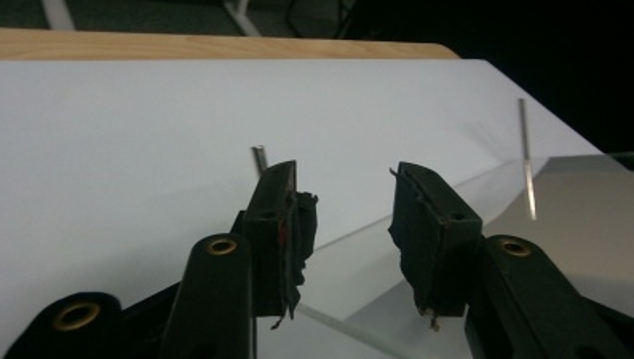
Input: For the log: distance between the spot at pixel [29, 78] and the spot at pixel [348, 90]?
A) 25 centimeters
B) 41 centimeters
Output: A)
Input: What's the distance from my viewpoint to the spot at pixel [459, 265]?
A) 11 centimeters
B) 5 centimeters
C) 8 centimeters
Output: C)
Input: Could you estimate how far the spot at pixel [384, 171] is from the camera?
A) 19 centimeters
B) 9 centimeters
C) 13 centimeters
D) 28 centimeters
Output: D)
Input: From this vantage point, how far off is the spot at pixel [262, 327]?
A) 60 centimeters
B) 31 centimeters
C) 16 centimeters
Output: C)
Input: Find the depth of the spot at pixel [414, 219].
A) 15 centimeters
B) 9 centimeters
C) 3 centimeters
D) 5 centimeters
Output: B)
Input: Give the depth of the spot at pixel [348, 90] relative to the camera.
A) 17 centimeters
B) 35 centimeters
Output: B)
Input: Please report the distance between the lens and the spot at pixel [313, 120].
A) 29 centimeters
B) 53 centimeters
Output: A)
